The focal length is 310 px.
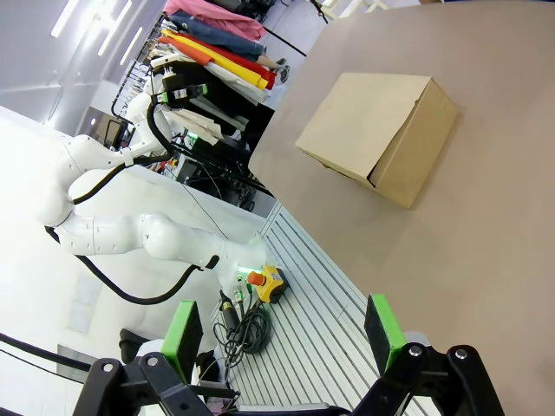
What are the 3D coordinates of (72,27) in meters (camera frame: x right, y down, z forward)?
(-2.336, -2.138, 2.563)

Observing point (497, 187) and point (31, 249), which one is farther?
point (31, 249)

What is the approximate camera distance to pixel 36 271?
1.72 m

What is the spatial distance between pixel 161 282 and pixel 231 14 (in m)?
1.88

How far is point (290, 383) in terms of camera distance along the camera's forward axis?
0.71 meters

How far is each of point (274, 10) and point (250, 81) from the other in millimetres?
4977

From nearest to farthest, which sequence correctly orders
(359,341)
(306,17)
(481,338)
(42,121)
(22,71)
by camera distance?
(481,338), (359,341), (22,71), (42,121), (306,17)

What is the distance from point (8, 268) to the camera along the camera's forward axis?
1.60 metres

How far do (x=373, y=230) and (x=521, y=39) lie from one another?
0.41m

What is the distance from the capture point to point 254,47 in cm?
183.0

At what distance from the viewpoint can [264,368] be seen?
31.96 inches

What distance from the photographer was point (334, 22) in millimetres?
895

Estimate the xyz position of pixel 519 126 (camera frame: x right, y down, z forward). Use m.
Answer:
(0.323, -0.117, 0.318)

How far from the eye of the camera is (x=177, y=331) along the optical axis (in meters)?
0.12

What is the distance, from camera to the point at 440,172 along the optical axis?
419mm

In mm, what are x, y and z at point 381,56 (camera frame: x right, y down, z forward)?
(237, -359, 624)

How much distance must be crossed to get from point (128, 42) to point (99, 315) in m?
5.63

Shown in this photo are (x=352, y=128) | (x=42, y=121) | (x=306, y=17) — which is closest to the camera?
(x=352, y=128)

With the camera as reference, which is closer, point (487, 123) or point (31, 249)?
point (487, 123)

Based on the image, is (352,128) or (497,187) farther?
(352,128)

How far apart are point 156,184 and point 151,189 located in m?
0.05

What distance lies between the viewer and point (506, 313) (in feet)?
0.90

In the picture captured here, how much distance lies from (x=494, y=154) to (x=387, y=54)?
0.39m
